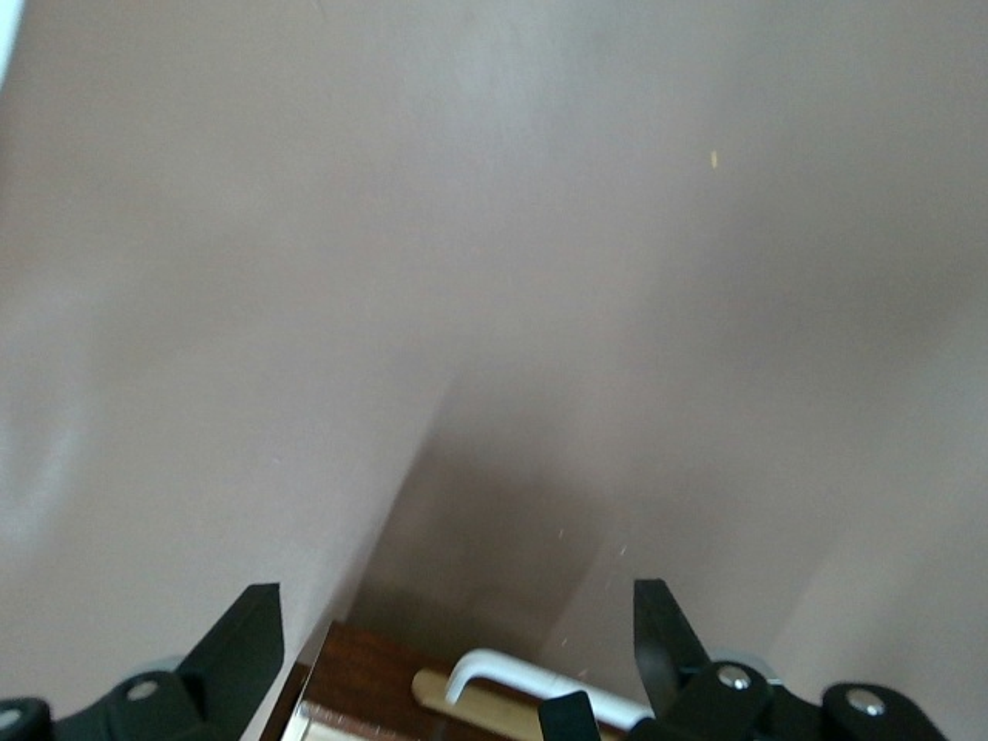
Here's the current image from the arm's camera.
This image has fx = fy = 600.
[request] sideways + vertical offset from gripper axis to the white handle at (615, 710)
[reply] right: 8.5cm, then down: 17.1cm
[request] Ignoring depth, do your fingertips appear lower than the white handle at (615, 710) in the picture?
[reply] no
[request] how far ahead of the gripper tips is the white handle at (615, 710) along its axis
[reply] 18.3cm
